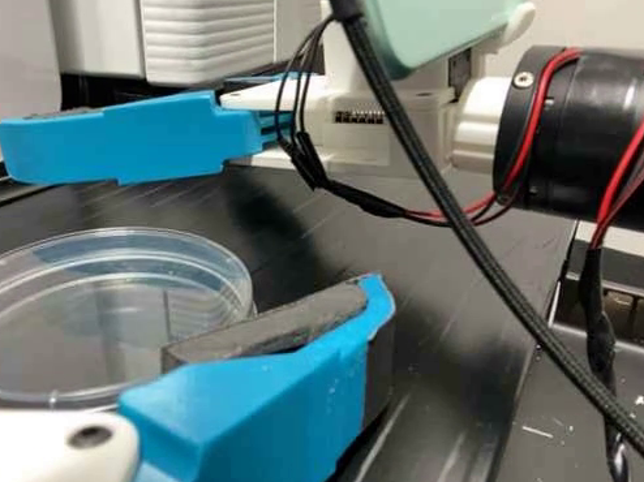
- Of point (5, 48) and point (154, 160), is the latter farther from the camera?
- no
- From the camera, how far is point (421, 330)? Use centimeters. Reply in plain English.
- Close to 21.4 centimetres.
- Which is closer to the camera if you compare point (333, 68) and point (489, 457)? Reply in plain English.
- Closer: point (489, 457)
